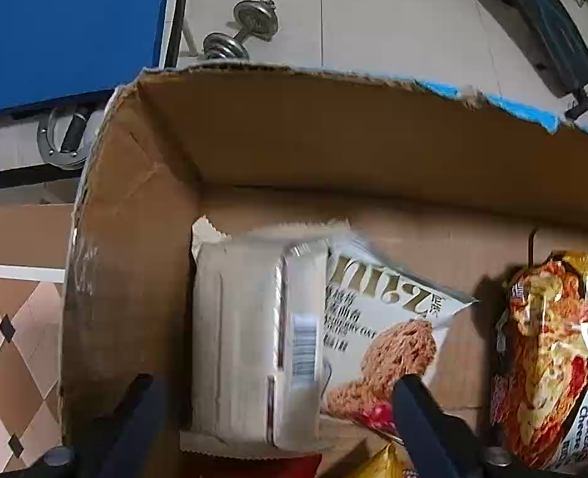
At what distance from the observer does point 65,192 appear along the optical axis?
0.572m

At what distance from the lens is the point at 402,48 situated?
106.5cm

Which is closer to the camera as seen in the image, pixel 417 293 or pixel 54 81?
pixel 417 293

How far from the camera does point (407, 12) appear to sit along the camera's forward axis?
1.098 m

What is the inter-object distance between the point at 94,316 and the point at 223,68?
0.079 metres

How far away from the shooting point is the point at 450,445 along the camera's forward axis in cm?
7.1

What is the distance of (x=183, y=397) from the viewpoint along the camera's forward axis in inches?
6.75

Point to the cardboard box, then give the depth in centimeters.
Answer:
(336, 133), 13.2 centimeters

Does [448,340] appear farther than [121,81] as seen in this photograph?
No

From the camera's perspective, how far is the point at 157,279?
0.471ft

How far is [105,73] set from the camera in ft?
1.567

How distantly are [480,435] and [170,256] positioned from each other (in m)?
0.204

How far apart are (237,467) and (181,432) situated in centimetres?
3.4

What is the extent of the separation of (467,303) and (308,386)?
0.098 m

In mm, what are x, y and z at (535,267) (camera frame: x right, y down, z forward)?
(133, 12, 179)

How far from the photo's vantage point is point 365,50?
105.3 cm

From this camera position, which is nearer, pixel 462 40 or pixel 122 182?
pixel 122 182

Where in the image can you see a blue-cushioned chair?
(55,27)

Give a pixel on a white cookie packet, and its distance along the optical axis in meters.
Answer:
(392,333), 0.169 meters

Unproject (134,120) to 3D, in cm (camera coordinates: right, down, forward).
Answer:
(-4.9, -3.8, 10.9)
